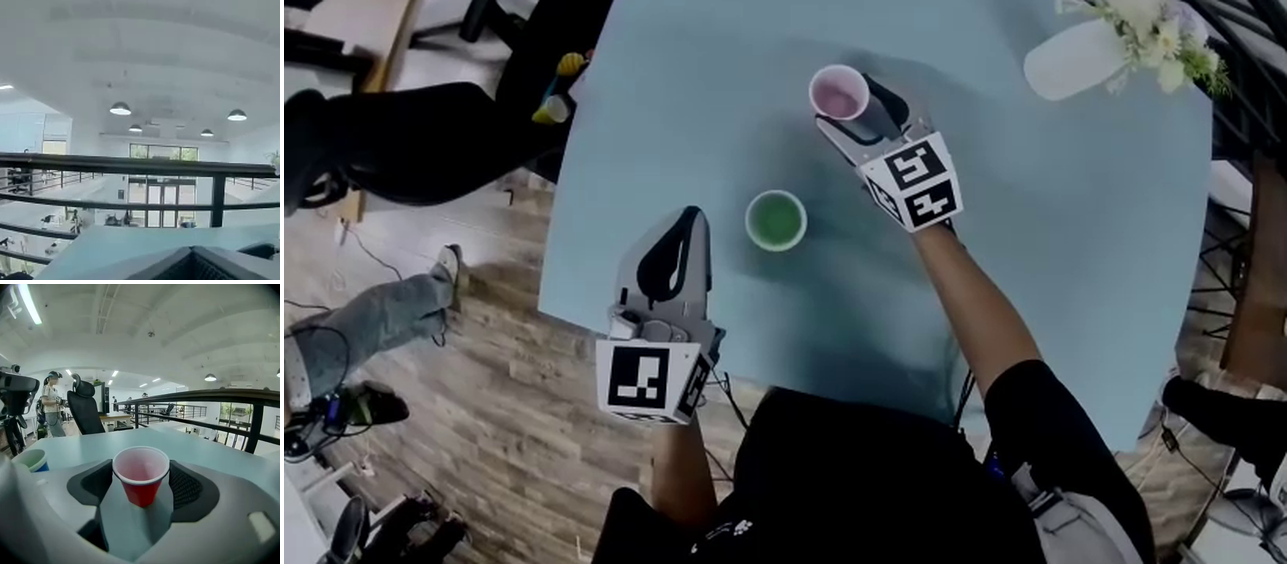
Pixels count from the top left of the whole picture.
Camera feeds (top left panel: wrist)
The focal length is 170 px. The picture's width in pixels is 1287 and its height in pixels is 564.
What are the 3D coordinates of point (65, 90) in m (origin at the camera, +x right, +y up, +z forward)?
(-1.986, 1.303, 4.686)

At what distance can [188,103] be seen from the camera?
5770 mm

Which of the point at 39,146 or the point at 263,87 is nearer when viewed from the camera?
the point at 263,87

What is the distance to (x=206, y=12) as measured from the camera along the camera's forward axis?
2.711 m

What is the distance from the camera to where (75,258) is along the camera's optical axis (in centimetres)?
41.2

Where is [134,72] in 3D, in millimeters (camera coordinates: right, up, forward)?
(-191, 1912, 4977)

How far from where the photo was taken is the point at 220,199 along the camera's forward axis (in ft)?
2.624

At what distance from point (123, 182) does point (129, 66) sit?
15.799 feet

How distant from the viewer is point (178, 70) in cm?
457.0

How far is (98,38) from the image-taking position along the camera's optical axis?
3895 mm

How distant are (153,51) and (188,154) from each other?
375.6 cm

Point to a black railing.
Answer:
(161,167)

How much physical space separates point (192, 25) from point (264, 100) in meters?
3.618

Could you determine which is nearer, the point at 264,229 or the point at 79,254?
the point at 79,254

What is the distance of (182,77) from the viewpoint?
486.8cm

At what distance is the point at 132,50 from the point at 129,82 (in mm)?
1362

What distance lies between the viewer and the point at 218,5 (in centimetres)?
249.0

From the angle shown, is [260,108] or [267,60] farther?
[260,108]
